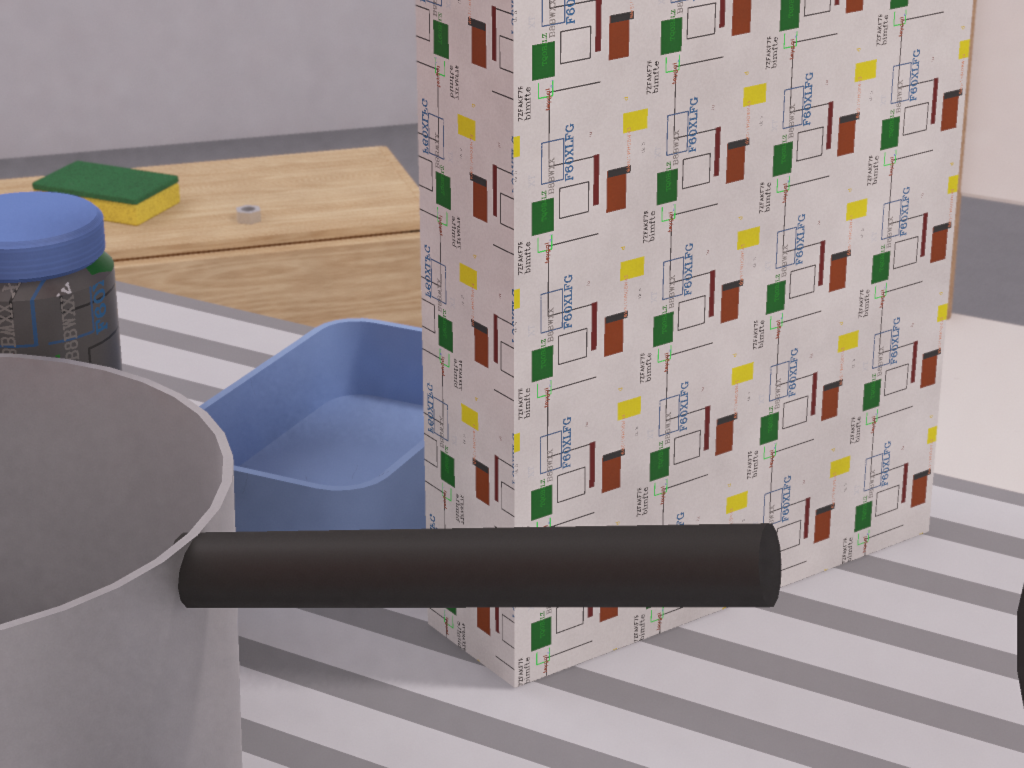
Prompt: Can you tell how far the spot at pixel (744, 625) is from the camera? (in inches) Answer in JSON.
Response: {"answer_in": 31.7}

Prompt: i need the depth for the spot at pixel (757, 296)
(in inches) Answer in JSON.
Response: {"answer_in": 30.3}

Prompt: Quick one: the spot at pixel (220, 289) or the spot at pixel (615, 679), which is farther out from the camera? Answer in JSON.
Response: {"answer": "spot at pixel (220, 289)"}

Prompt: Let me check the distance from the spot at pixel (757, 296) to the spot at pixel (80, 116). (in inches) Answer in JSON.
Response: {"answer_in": 136.0}

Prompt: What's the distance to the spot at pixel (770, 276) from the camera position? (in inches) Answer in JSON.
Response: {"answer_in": 30.3}

